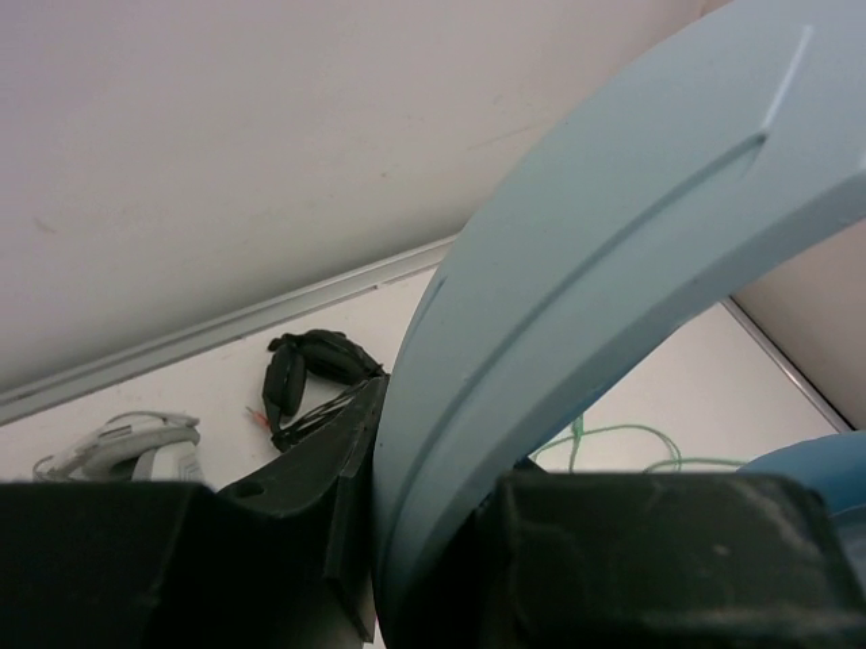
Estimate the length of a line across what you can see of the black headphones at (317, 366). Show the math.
Real size ≈ 13.0 cm
Endpoints: (265, 410), (349, 340)
Size in pixels = √((349 - 265)² + (410 - 340)²) = 109 px
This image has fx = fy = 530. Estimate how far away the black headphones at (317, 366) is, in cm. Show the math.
Distance from the camera = focal length · real size / size in pixels = 530 · 13.0 / 109 = 63.2 cm
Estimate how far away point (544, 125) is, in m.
0.791
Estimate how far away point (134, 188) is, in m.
0.566
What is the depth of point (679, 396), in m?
0.740
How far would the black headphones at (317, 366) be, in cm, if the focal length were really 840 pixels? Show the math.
Distance from the camera = focal length · real size / size in pixels = 840 · 13.0 / 109 = 100.2 cm
